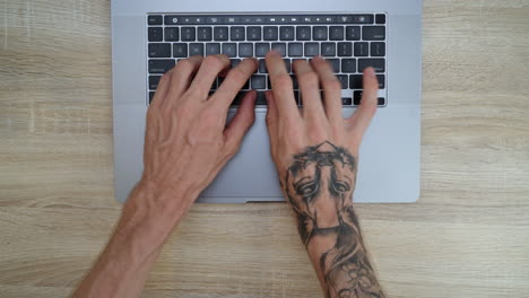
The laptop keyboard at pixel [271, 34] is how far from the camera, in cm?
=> 74.1cm
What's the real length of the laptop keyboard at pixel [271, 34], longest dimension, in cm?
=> 27.6cm
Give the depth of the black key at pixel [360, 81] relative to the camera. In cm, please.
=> 74.0cm
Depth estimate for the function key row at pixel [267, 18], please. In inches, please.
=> 29.2in
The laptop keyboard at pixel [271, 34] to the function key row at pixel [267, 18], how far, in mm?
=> 19mm
